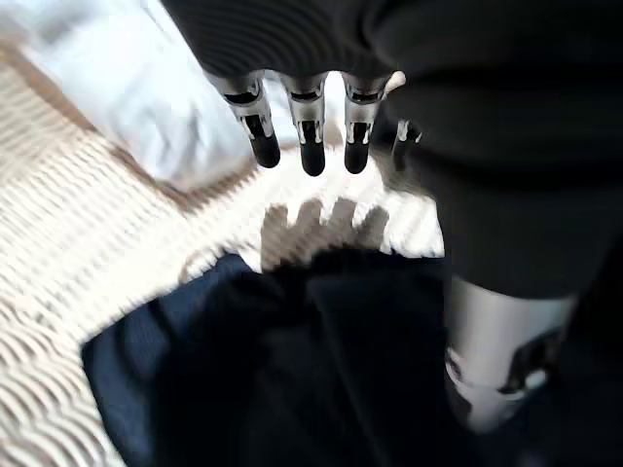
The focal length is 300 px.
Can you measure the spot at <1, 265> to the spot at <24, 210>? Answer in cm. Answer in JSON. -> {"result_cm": 3.7}
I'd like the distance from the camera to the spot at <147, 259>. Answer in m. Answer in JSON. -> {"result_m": 0.179}
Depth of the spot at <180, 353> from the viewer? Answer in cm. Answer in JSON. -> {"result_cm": 14.4}
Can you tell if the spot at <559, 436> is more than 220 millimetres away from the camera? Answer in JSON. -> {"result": false}
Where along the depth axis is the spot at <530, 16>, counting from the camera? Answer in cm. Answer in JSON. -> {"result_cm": 3.7}
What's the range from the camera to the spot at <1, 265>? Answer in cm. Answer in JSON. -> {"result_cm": 17.3}
